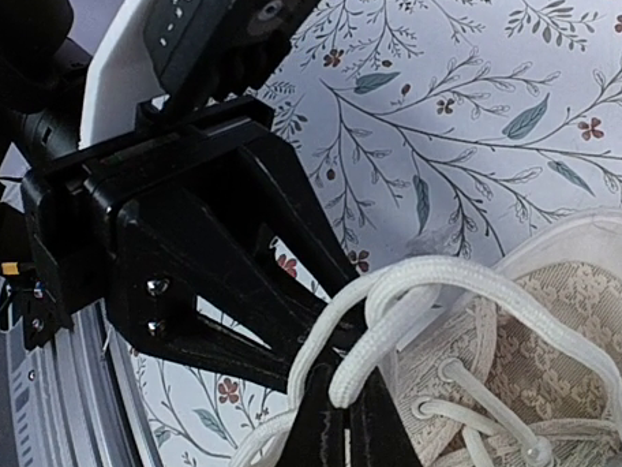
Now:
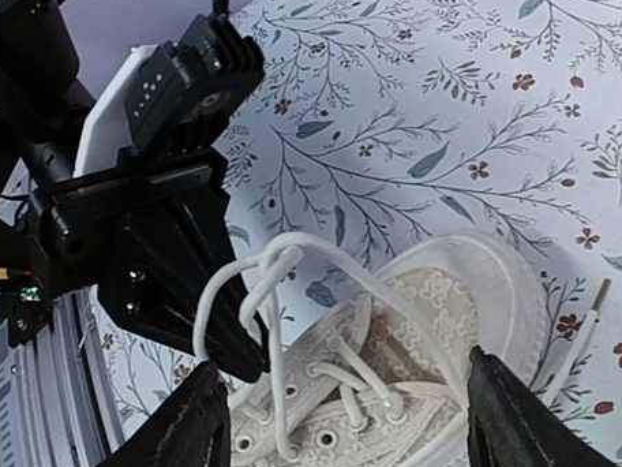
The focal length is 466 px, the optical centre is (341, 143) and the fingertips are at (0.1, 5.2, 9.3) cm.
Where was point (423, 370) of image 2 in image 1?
[562, 395]
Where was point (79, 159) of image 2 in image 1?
[85, 123]
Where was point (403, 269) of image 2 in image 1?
[537, 265]
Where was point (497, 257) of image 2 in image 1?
out of view
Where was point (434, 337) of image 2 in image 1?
[581, 354]
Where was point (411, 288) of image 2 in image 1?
[549, 290]
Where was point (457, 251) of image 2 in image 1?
[610, 239]
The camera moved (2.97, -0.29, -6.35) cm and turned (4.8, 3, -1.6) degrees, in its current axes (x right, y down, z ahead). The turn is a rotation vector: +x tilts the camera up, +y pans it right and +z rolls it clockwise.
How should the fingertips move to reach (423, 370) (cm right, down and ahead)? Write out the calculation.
Same point in image 1: (562, 395)
Lens distortion: too large to triangulate
Depth by eye ≈ 18.2 cm
Right of the camera ≈ 3.5 cm
Down from the camera ≈ 9.8 cm
From the fingertips = (right, down, depth) - fingertips = (3.5, 9.8, 18.2) - (0.1, 5.2, 9.3) = (3.4, 4.6, 8.9) cm
Would the fingertips close on that exact spot? no
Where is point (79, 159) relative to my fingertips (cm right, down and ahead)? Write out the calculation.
Same point in image 1: (85, 123)
Lens distortion: too large to triangulate
Depth by eye ≈ 17.0 cm
Right of the camera ≈ -10.7 cm
Down from the camera ≈ 0.6 cm
From the fingertips = (right, down, depth) - fingertips = (-10.7, 0.6, 17.0) - (0.1, 5.2, 9.3) = (-10.8, -4.6, 7.7) cm
Would the fingertips close on that exact spot? no
